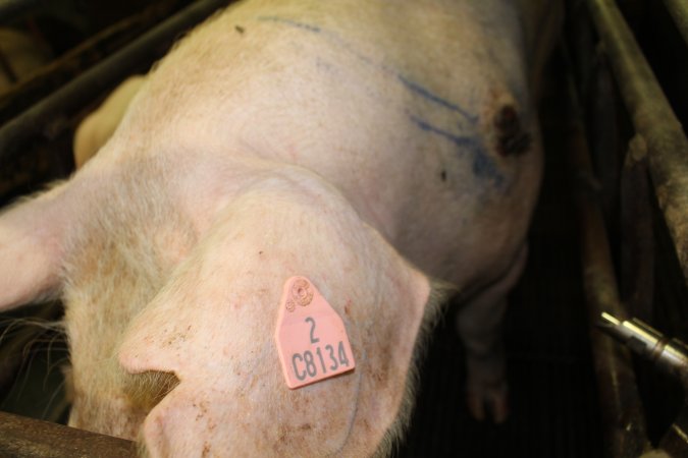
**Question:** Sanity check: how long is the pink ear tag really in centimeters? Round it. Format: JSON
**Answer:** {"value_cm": 7}

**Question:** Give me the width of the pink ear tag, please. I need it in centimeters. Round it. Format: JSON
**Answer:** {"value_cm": 5}

